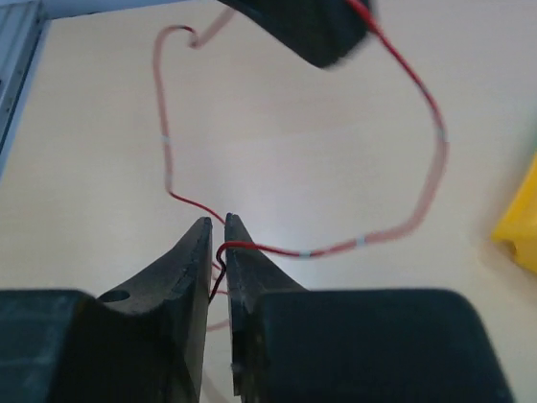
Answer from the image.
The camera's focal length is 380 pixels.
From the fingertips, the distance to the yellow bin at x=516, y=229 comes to 9.5 in.
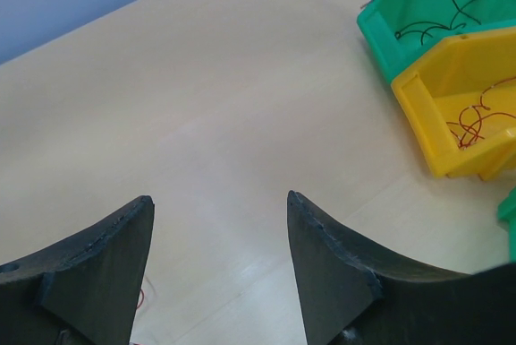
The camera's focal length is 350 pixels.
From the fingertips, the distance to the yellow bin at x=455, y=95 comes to 14.0 in.
